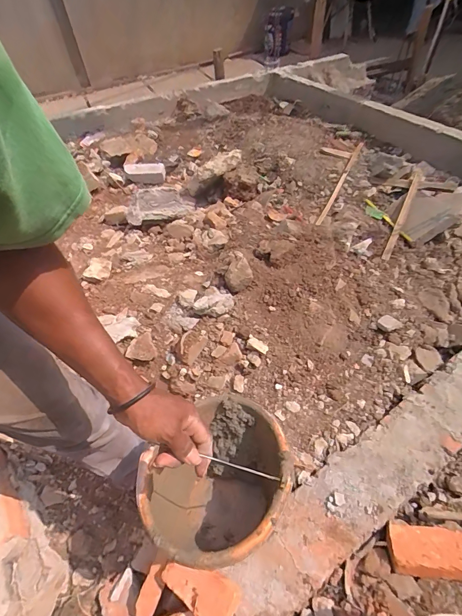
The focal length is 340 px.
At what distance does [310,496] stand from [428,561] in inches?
9.36

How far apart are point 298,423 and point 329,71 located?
75.27 inches

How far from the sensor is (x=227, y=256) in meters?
1.05

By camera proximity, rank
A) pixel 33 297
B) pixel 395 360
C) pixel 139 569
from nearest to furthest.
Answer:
pixel 33 297, pixel 139 569, pixel 395 360

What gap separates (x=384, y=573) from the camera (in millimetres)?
696

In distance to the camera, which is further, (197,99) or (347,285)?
(197,99)

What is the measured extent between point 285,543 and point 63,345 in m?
0.65

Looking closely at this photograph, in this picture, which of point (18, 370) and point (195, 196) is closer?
point (18, 370)

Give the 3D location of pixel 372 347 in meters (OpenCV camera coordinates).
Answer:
(0.416, 0.116, 1.006)

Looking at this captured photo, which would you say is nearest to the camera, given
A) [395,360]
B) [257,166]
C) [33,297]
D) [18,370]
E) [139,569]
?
[33,297]

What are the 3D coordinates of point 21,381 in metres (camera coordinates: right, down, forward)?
(-0.281, 0.099, 0.450)

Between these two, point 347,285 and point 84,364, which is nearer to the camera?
point 84,364

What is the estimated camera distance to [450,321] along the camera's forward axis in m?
1.07

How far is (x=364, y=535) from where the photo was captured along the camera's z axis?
0.73 meters

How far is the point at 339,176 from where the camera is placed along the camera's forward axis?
134.4 cm

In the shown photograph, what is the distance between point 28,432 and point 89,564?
549 millimetres

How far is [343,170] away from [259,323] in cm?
81.5

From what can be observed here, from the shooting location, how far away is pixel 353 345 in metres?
1.01

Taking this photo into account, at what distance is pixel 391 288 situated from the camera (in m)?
1.12

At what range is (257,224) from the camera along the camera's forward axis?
1.23 meters

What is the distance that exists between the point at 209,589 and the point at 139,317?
2.057 ft

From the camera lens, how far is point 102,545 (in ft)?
2.65

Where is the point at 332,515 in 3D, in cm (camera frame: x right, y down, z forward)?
(22.0, 44.9, 74.7)
